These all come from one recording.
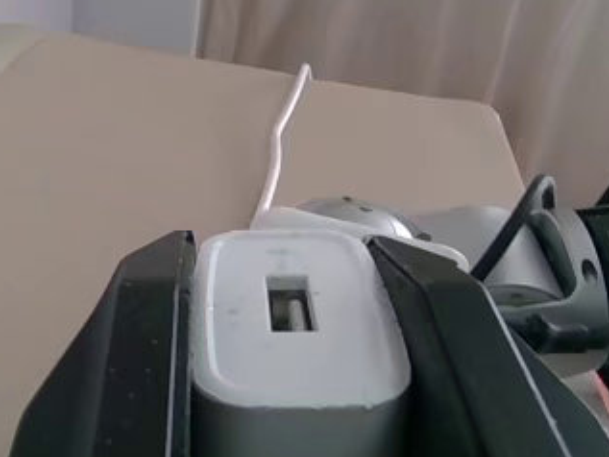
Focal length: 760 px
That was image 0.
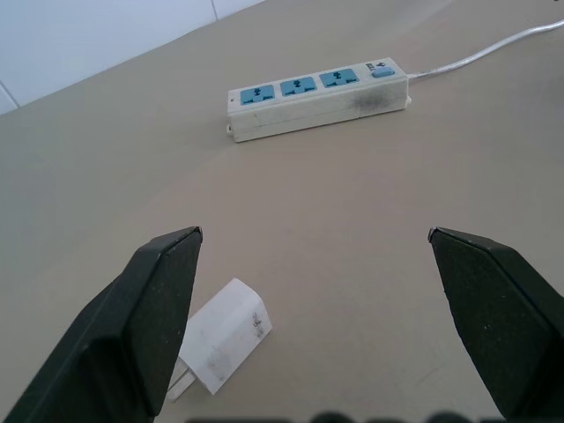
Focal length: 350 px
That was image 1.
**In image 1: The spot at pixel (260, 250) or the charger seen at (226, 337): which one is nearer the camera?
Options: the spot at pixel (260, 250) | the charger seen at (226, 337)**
the charger seen at (226, 337)

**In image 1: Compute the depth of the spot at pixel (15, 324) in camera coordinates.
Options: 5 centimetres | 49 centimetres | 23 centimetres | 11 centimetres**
23 centimetres

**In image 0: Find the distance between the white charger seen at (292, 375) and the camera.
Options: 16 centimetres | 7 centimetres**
7 centimetres

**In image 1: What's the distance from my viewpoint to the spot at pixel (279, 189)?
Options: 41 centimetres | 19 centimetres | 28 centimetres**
28 centimetres

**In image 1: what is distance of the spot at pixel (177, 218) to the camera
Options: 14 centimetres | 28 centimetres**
28 centimetres

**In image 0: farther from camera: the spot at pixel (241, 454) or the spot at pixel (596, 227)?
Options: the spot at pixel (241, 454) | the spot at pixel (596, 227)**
the spot at pixel (596, 227)

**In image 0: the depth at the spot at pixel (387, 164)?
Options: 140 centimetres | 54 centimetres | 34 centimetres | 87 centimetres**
54 centimetres

